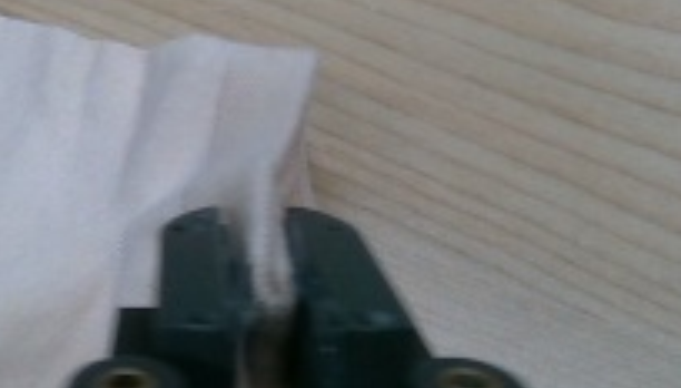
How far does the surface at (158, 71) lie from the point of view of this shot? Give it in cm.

14

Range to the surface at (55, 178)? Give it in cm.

13

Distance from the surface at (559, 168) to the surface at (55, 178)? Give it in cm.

10

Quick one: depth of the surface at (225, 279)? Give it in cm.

8

